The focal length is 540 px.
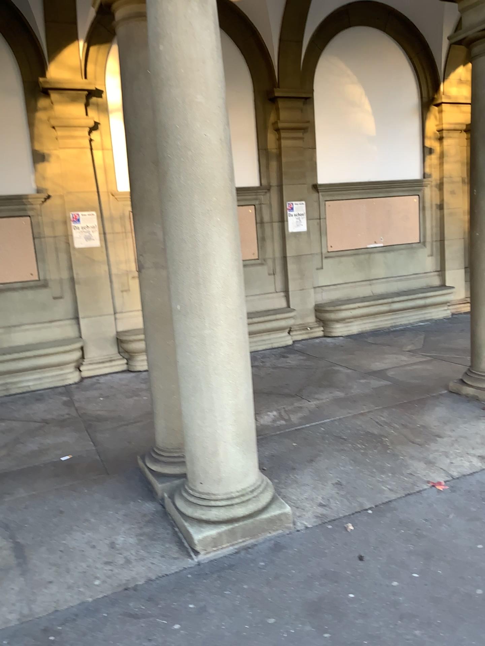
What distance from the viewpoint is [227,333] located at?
282 cm

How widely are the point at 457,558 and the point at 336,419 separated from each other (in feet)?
6.42

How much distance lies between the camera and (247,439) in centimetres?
297

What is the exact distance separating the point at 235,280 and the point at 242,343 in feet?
1.16

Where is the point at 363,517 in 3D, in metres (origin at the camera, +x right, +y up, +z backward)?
(0.69, -1.13, -3.01)

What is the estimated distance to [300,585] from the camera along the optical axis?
8.14ft

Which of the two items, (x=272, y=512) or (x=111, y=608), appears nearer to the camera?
(x=111, y=608)

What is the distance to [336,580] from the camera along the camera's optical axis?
2.50 metres

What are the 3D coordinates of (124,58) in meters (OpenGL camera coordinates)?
(-0.71, 1.55, -3.21)

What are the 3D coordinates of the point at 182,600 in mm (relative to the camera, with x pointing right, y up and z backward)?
(-270, -1291, -2428)

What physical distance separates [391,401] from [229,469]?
2.35 m

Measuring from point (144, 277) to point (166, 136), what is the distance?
41.3 inches

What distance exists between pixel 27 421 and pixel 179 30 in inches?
142

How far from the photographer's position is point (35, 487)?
3.67 metres

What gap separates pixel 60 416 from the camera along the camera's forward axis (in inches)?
195

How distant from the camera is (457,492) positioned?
125 inches

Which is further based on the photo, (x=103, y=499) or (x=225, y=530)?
(x=103, y=499)

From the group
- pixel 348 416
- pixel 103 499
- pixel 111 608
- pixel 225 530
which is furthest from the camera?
pixel 348 416

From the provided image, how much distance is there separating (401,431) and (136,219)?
2525 mm

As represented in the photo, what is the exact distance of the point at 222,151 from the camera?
8.85 ft

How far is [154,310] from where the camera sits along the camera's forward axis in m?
3.37

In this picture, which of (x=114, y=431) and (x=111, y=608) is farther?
(x=114, y=431)

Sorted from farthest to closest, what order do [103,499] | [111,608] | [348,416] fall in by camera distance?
[348,416]
[103,499]
[111,608]
